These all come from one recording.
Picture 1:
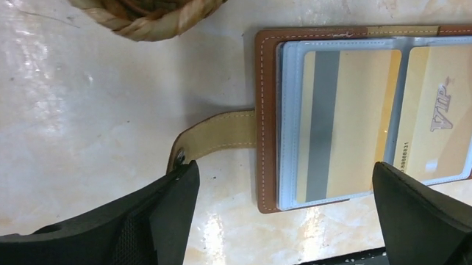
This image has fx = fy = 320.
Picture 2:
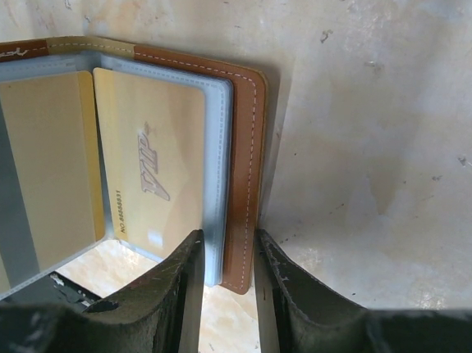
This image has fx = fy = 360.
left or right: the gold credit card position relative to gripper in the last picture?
left

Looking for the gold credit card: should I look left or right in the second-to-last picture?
right

